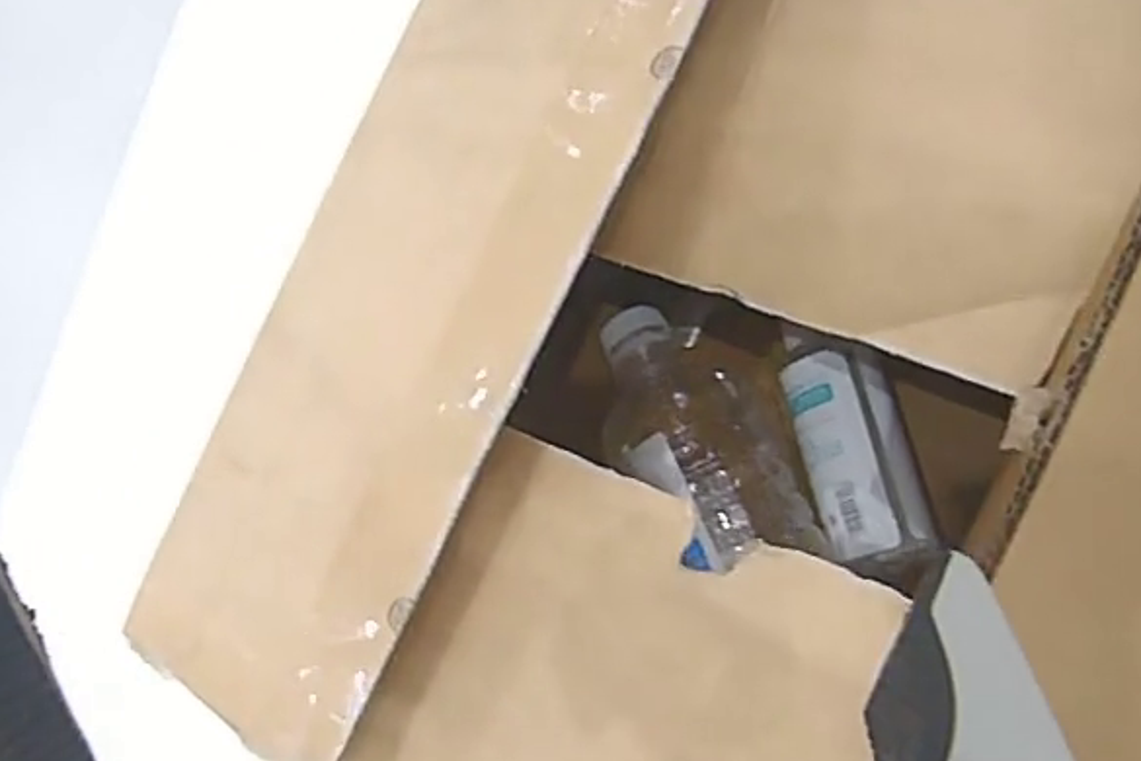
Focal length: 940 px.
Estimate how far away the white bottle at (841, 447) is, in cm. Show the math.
True size ≈ 4.0 cm
Edges: (802, 460), (903, 429)
Size in pixels = sqrt((903 - 802)^2 + (460 - 429)^2) = 106 px
Distance = focal length * true size / size in pixels = 940 * 4.0 / 106 = 35.5 cm
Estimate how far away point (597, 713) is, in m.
0.258
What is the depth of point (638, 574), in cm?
26.1
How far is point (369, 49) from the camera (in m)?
0.543
